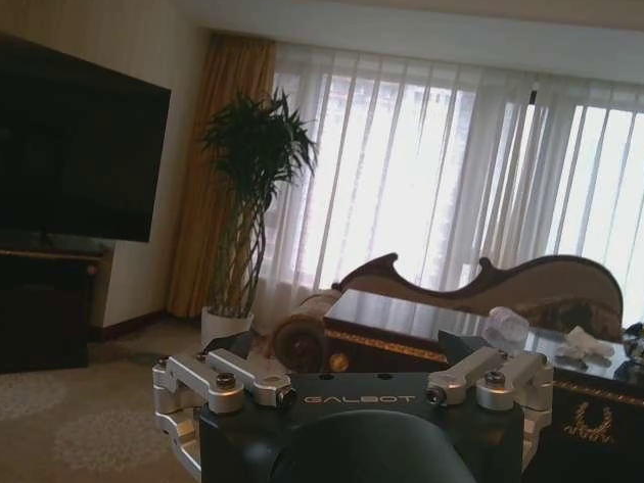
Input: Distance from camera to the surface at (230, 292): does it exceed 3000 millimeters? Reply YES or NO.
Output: NO
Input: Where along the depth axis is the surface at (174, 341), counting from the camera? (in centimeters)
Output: 284.0 centimeters
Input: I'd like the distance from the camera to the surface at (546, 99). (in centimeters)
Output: 293.3 centimeters
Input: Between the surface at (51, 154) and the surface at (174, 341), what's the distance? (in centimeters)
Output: 142.5 centimeters
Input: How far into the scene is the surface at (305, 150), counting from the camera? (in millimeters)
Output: 2662 millimeters
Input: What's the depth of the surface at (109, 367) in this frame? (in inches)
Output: 90.5 inches
